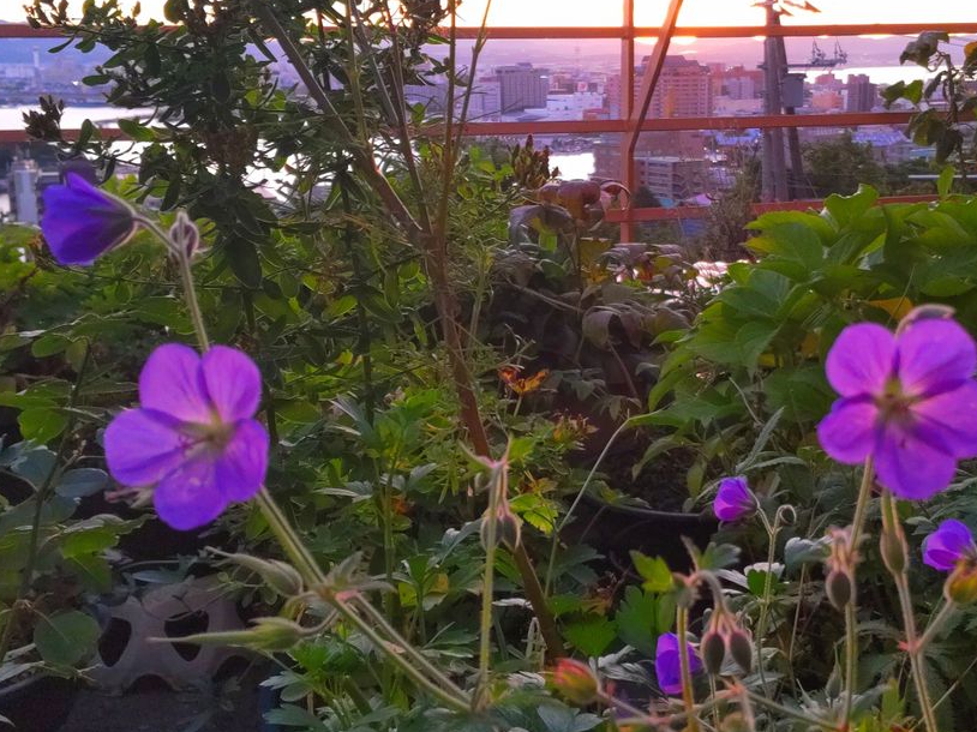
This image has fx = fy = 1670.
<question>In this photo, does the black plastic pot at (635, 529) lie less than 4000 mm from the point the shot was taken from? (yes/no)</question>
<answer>Yes.</answer>
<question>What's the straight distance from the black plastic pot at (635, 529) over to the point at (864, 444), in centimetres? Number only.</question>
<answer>108.6</answer>
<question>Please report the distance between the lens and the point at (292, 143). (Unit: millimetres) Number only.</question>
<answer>2547</answer>
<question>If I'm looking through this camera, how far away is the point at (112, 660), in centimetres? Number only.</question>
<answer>289.9</answer>
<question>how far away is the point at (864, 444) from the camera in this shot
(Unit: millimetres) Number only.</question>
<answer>1799</answer>
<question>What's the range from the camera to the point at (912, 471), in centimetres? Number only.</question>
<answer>178.5</answer>
